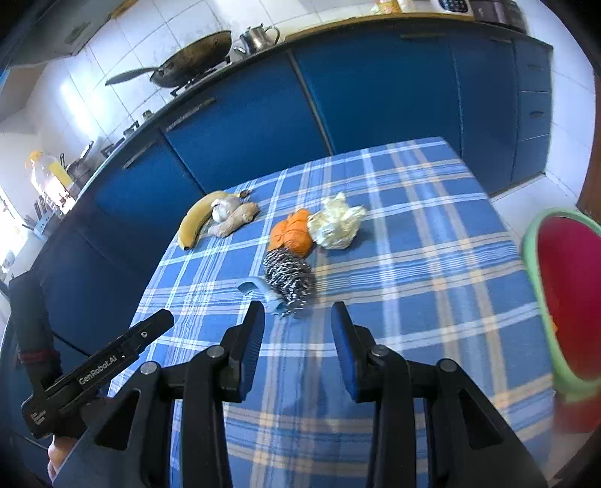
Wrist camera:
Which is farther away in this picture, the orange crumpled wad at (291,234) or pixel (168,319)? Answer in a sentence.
That would be the orange crumpled wad at (291,234).
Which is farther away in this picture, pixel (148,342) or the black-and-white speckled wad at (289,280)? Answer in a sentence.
That would be the black-and-white speckled wad at (289,280).
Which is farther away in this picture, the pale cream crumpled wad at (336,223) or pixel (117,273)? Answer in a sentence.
That would be pixel (117,273).
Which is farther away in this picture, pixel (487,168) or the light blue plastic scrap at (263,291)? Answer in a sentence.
That would be pixel (487,168).
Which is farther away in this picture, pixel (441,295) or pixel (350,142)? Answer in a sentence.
That would be pixel (350,142).
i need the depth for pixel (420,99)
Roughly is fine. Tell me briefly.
Depth: 484 mm.
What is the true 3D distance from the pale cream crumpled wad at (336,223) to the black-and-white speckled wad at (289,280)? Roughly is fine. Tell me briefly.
Approximately 68 mm.
